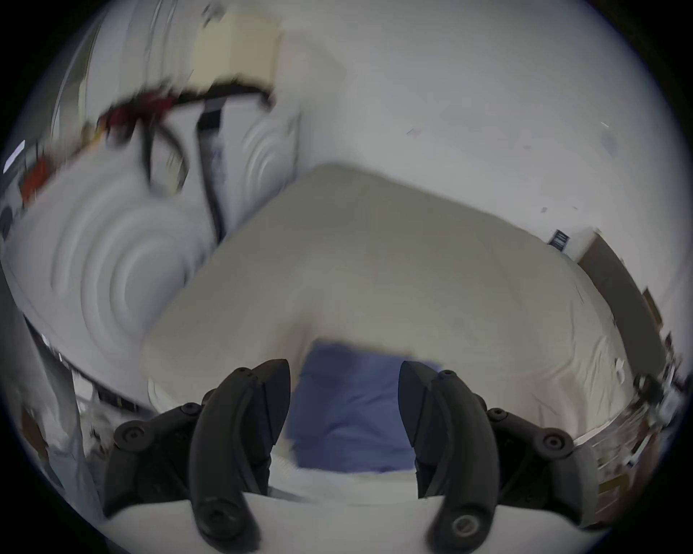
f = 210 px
Locate the blue shirt with one point. Answer can't see it if you can't see it.
Answer:
(x=349, y=409)
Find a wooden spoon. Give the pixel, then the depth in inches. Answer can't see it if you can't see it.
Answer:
can't see it
